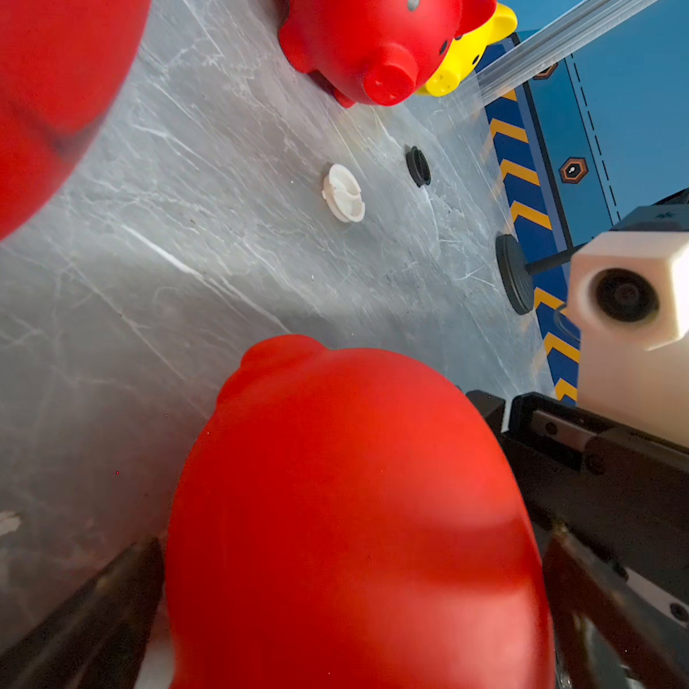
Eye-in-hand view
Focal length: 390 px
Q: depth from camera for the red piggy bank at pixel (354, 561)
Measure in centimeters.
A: about 7.2 cm
